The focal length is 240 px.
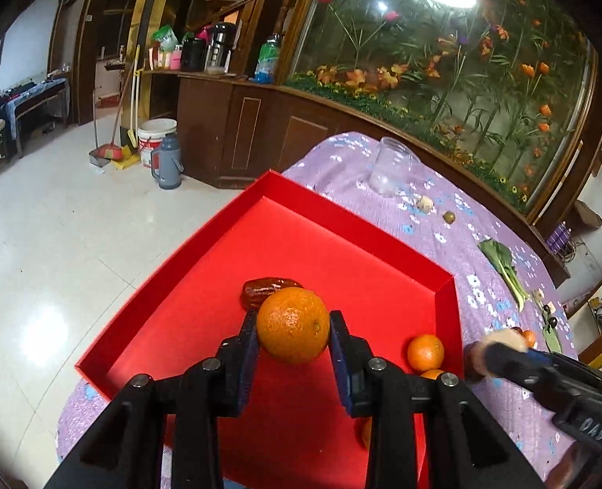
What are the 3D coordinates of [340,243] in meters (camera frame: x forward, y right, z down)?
(0.249, 0.041, -0.002)

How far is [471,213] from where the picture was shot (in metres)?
0.519

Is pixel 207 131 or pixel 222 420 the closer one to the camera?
pixel 222 420

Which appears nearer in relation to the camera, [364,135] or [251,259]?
[251,259]

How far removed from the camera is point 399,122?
3.771 ft

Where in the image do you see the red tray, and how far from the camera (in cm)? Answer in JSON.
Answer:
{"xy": [335, 249], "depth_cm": 24.0}

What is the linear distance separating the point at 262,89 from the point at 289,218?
126.5 centimetres

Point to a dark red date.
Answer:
[270, 290]

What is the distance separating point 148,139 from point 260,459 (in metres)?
1.789

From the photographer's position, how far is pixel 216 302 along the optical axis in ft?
0.519

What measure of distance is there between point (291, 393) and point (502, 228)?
0.782 meters

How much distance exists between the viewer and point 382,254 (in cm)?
25.0

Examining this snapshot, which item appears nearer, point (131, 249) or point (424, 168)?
point (424, 168)

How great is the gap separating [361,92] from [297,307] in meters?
1.369

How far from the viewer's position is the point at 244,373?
77mm

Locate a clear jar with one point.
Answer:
[392,172]

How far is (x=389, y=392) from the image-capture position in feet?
0.198

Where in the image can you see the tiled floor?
(58,241)

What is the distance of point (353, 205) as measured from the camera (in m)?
0.342

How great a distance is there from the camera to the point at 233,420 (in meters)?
0.108

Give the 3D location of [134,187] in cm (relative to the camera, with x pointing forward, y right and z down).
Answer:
(134.0, -112.9, -40.2)
